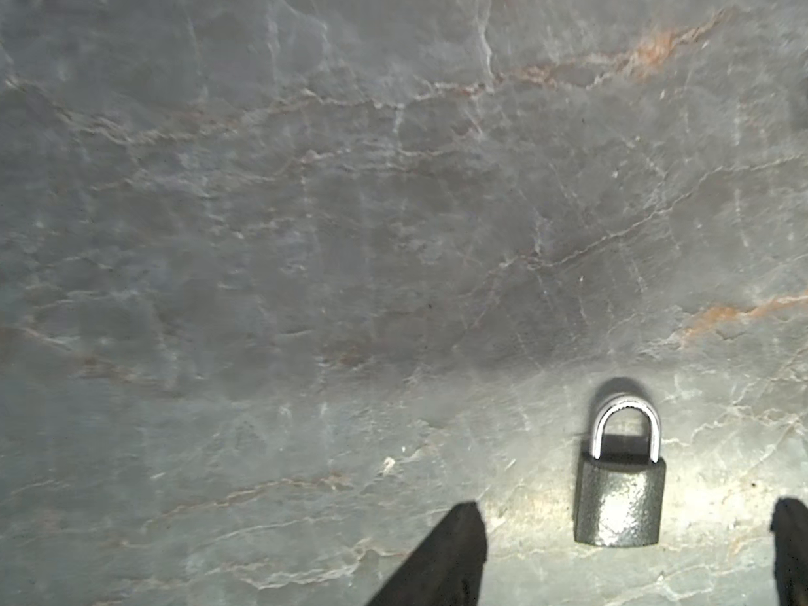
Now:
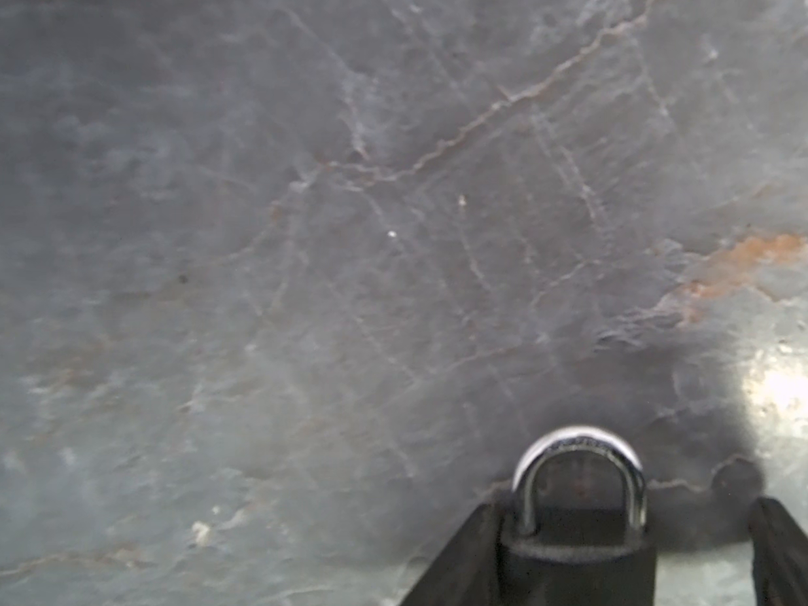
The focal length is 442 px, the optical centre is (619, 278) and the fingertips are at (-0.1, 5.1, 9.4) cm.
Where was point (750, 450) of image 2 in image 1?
[712, 422]
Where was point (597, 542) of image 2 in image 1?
[637, 463]
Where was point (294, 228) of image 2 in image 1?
[496, 285]
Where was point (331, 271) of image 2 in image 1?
[509, 308]
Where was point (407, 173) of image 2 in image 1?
[557, 264]
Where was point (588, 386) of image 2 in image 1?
[631, 379]
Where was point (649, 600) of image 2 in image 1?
[660, 503]
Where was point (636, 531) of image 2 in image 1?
[654, 462]
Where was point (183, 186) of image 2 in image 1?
[445, 259]
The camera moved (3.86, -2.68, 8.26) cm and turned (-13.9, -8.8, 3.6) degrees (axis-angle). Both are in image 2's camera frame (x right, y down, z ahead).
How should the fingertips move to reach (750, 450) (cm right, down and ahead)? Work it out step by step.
In image 1: (712, 422)
Lens distortion: small
Without the rotation = (712, 422) rotated by (13.9, 8.8, -3.6) degrees = (786, 306)
Disparity in y = 306 - 450 = -144 px
Pixels from centre = 306 - 278 = 28 px
Depth = (focal length * move down - pixels from centre * move ahead) / disparity = (442 * (-2.68) - 28 * 8.26) / (-144) = (-1184.56 - 231.28) / (-144) = -1415.84 / (-144) = 9.8 cm
Right of the camera: about 2.9 cm
Down from the camera: about 3.6 cm
Offset = (right, down, depth) - fingertips = (2.9, 3.6, 9.8) - (-0.1, 5.1, 9.4) = (3.0, -1.5, 0.4) cm
Between the fingers? maybe
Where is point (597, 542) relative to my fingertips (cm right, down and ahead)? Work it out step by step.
In image 1: (637, 463)
Lens distortion: small
Without the rotation = (637, 463) rotated by (13.9, 8.8, -3.6) degrees = (711, 345)
Disparity in y = 345 - 542 = -197 px
Pixels from centre = 345 - 278 = 67 px
Depth = (focal length * move down - pixels from centre * move ahead) / disparity = (442 * (-2.68) - 67 * 8.26) / (-197) = (-1184.56 - 553.42) / (-197) = -1737.98 / (-197) = 8.8 cm
Right of the camera: about -0.4 cm
Down from the camera: about 4.9 cm
Offset = (right, down, depth) - fingertips = (-0.4, 4.9, 8.8) - (-0.1, 5.1, 9.4) = (-0.3, -0.2, -0.6) cm
Between the fingers? yes
